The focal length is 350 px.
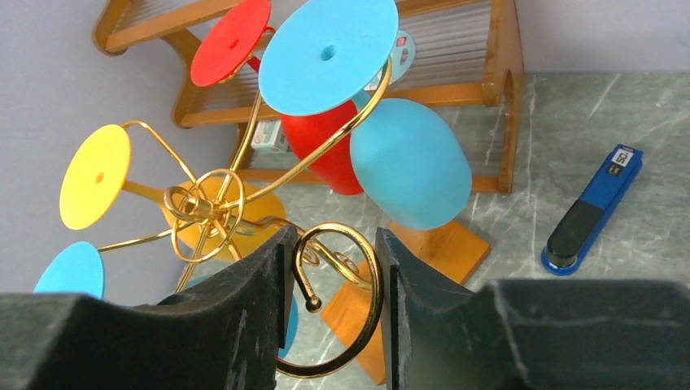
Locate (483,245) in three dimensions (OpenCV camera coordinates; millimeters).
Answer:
(154, 61, 409)

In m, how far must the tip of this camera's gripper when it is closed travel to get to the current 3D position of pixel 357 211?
0.384

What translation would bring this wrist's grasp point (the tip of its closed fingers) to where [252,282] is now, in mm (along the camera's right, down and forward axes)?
(-19, 3, -62)

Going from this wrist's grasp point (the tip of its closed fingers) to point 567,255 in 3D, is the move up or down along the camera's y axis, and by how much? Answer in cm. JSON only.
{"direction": "down", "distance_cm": 4.0}

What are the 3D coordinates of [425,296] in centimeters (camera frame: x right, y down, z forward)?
(1.6, 2.2, 7.7)

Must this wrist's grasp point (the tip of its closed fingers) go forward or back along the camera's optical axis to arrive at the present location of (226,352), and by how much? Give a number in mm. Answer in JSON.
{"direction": "back", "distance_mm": 86}

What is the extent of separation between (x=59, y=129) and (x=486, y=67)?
22.76 inches

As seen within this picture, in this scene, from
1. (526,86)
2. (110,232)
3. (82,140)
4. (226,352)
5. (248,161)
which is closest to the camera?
(226,352)

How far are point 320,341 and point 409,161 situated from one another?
358 millimetres

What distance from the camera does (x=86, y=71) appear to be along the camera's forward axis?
0.520 m

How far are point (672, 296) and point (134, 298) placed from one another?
2.481ft

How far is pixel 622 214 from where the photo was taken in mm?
370

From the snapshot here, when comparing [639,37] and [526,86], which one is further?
[526,86]

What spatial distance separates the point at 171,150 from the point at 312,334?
353 mm

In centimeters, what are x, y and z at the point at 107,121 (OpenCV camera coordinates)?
(-38.5, -11.4, 55.3)

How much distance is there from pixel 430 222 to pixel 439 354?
0.216m

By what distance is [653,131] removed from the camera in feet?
1.252

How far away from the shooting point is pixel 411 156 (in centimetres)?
22.0

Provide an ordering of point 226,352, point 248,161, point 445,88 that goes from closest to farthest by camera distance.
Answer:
point 226,352, point 445,88, point 248,161

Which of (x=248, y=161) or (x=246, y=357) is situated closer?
(x=246, y=357)

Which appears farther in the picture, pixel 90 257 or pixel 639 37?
pixel 639 37

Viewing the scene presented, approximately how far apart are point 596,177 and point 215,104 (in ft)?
1.677

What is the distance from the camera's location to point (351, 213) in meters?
0.537

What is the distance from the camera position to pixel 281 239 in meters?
0.128

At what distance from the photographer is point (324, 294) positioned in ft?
1.676

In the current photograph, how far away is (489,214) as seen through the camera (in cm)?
43.6

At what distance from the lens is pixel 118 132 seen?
23.7 centimetres
